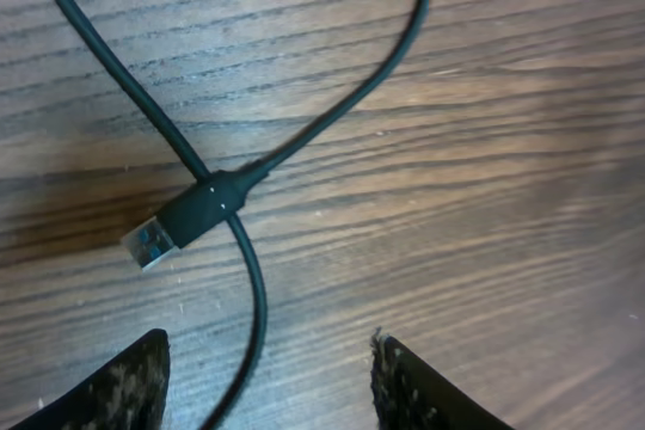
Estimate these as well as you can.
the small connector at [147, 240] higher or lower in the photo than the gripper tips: higher
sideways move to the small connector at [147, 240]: left by 0.038 m
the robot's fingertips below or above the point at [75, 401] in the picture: above
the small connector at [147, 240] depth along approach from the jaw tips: 0.031 m
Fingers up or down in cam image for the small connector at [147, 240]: up
